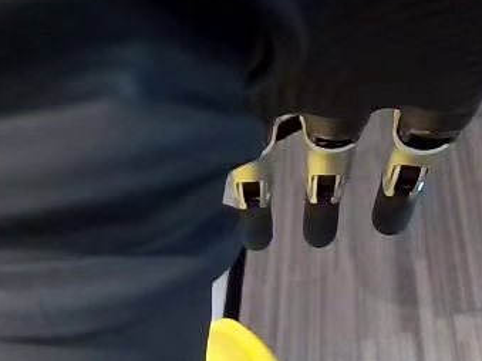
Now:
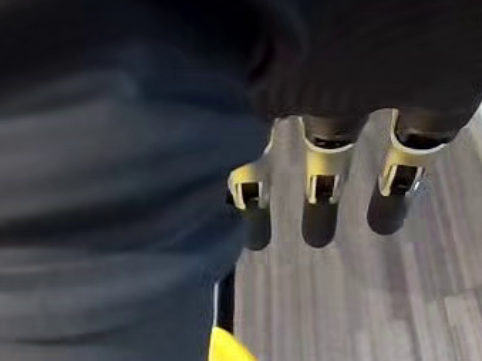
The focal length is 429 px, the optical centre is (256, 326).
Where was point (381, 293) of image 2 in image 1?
[391, 305]
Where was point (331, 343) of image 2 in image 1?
[337, 347]
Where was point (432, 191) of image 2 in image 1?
[449, 211]
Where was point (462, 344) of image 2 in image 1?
[468, 360]
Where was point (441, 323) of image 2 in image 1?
[448, 338]
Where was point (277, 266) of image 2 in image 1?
[288, 267]
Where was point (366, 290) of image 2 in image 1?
[375, 299]
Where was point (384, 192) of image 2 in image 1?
on the gripper
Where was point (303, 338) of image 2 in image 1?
[309, 340]
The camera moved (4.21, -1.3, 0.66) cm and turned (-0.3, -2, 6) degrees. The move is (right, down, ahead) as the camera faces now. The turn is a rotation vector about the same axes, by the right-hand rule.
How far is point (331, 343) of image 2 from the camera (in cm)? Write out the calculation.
Match in image 1: (337, 347)
Lens distortion: small
Corrected for the turn = (337, 347) rotated by (0.3, 2, -6) degrees = (354, 335)
Disparity in x = 354 - 331 = 23 px
Pixels from centre = 354 - 256 = 98 px
Depth = (focal length · move right - pixels from centre · move ahead) / disparity = (429 · 4.21 - 98 · 0.66) / 23 = (1806.09 - 64.68) / 23 = 1741.41 / 23 = 75.7 cm
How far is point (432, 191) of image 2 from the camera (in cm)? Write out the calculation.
Match in image 1: (449, 211)
Lens distortion: small
Corrected for the turn = (449, 211) rotated by (0.3, 2, -6) degrees = (454, 186)
Disparity in x = 454 - 432 = 22 px
Pixels from centre = 454 - 256 = 198 px
Depth = (focal length · move right - pixels from centre · move ahead) / disparity = (429 · 4.21 - 198 · 0.66) / 22 = (1806.09 - 130.68) / 22 = 1675.41 / 22 = 76.2 cm
